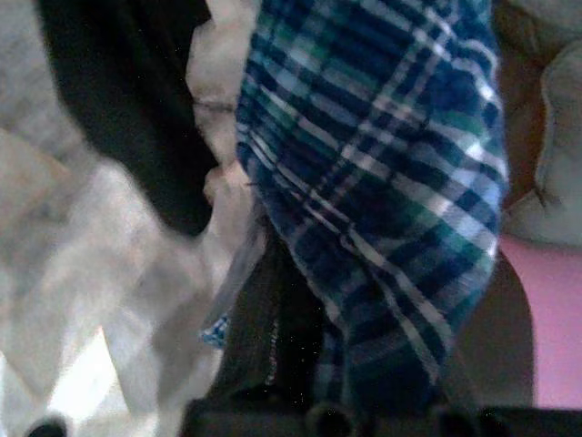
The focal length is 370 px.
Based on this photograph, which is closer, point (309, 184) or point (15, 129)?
point (309, 184)

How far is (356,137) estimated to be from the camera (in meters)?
0.068

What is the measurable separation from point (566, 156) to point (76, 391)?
0.889 meters

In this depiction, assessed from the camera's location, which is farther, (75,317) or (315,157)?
(75,317)

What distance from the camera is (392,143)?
0.066 m

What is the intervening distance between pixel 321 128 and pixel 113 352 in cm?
82.4

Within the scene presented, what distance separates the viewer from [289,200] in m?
0.075

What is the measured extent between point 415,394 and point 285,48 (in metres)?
0.070

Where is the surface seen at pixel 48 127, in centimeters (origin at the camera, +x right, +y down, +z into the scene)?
(-65.3, -23.8, 99.3)

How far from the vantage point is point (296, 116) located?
0.237 feet

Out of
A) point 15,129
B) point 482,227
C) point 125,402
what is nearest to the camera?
point 482,227

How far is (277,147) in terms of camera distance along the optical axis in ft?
0.251

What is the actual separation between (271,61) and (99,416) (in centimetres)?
82.4

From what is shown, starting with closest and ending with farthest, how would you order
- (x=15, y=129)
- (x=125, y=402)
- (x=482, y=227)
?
(x=482, y=227)
(x=125, y=402)
(x=15, y=129)

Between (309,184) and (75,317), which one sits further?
(75,317)

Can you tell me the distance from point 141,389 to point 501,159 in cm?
81.4

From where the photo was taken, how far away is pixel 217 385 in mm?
71

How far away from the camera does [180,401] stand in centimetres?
71.6

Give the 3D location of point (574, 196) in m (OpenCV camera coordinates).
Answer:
(0.328, -0.022, 0.425)

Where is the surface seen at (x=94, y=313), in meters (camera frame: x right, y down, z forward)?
(-0.416, 0.209, 0.779)

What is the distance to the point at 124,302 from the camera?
79.5cm

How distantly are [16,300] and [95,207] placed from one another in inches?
9.98

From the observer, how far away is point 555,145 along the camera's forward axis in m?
0.450
